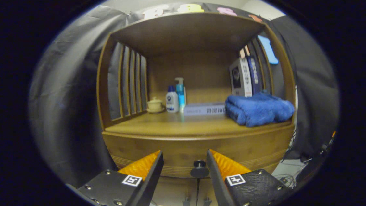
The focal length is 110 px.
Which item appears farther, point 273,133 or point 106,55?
point 106,55

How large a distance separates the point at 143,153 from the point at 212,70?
527 mm

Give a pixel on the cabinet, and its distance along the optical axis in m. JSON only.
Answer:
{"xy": [201, 38], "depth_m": 0.392}

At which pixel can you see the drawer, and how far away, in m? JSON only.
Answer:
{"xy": [178, 149], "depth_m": 0.191}

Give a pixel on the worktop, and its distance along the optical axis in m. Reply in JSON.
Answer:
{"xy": [178, 127], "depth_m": 0.244}

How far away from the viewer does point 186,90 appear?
1.820 feet

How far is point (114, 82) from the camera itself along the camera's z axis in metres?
0.64

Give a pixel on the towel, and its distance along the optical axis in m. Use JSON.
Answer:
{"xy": [257, 108], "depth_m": 0.193}

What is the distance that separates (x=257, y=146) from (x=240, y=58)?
37.5cm

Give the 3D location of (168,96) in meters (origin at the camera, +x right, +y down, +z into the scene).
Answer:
(-0.064, -0.033, 0.472)

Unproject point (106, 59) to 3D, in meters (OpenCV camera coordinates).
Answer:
(-0.251, -0.169, 0.253)

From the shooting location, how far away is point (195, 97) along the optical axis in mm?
551

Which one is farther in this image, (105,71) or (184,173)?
(105,71)

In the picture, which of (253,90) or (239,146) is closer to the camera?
(239,146)

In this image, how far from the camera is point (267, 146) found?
0.17 m

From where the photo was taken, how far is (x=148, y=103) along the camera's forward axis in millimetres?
480

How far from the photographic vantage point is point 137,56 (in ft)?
1.52

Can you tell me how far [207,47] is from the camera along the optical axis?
0.48m

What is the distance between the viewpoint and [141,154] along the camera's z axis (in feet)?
0.66

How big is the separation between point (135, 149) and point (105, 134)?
105 millimetres

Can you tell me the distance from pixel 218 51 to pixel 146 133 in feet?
1.92
